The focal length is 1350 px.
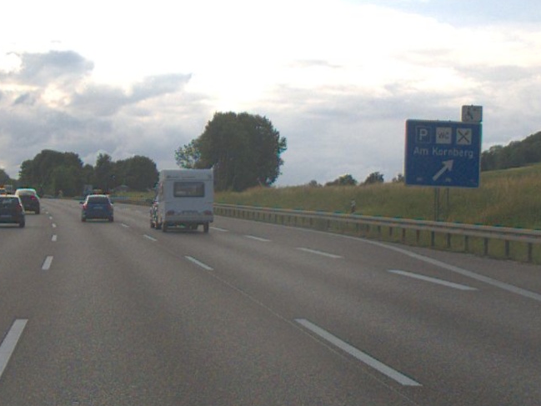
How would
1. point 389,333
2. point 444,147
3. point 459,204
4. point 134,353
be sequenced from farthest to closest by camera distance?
point 459,204 → point 444,147 → point 389,333 → point 134,353

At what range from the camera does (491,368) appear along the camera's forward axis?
12401 millimetres

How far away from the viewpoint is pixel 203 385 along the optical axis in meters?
10.9

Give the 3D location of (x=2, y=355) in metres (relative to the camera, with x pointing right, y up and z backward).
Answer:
(-2.59, -1.41, -12.89)

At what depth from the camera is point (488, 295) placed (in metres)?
21.6

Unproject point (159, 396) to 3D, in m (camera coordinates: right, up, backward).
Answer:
(-0.86, -1.44, -10.46)

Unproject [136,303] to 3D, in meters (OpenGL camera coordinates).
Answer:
(-1.93, -1.39, -19.32)

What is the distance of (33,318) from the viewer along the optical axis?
17058 mm

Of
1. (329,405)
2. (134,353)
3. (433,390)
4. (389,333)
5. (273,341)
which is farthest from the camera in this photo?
(389,333)

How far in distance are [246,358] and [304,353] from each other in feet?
2.53

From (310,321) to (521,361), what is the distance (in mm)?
4241

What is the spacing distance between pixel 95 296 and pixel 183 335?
226 inches

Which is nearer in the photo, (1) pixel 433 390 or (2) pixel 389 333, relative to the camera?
(1) pixel 433 390

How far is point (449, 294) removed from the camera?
71.0ft

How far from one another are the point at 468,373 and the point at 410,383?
3.35 ft

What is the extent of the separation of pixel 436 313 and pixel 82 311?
471 centimetres

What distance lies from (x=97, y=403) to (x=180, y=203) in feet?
145

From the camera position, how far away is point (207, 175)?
54.2m

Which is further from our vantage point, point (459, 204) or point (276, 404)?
point (459, 204)

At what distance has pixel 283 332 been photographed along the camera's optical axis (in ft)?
50.5

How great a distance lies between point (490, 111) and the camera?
54.5 meters

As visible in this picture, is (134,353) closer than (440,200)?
Yes

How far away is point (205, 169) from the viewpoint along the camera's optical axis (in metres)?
54.4
